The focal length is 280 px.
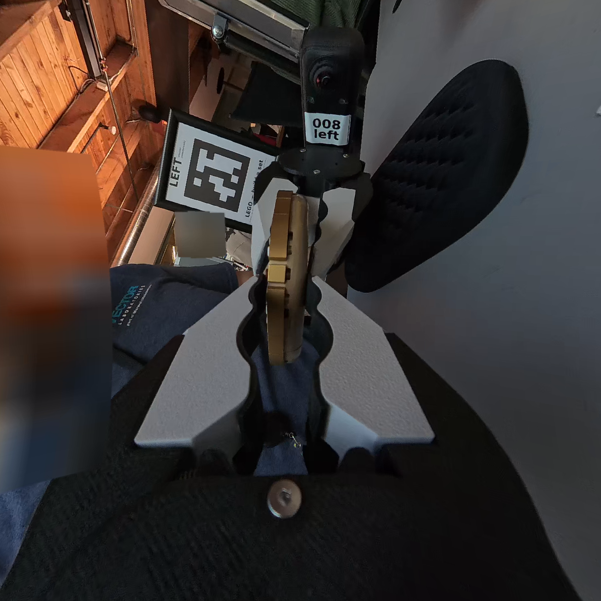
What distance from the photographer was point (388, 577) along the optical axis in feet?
0.138

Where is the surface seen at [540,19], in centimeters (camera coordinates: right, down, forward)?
(13.6, -16.0, 16.9)

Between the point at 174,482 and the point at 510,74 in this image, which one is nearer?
the point at 174,482

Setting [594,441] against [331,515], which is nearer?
[331,515]

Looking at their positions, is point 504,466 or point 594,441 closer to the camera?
point 504,466

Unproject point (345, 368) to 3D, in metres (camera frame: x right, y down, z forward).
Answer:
(0.013, 0.020, 0.082)

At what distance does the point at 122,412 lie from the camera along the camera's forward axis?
0.222 feet

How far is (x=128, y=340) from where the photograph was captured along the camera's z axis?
1.047 ft

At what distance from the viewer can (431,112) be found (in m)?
0.218

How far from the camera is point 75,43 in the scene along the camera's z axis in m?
3.552

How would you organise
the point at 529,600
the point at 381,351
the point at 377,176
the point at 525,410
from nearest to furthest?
the point at 529,600 → the point at 381,351 → the point at 525,410 → the point at 377,176

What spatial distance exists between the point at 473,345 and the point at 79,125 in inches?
203.53

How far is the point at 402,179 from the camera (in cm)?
23.7

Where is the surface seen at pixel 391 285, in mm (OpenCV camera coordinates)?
(76, -12, 245)

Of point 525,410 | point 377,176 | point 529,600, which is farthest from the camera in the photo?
point 377,176

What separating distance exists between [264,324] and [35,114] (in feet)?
15.613

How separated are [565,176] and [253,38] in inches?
25.07

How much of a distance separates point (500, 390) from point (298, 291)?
0.103 meters

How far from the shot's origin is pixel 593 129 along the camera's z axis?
126 millimetres

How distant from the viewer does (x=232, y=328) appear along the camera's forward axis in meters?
0.096

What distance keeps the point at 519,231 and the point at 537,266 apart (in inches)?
0.90

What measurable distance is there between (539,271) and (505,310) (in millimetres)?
22

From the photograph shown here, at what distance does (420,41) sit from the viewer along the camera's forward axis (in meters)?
0.321
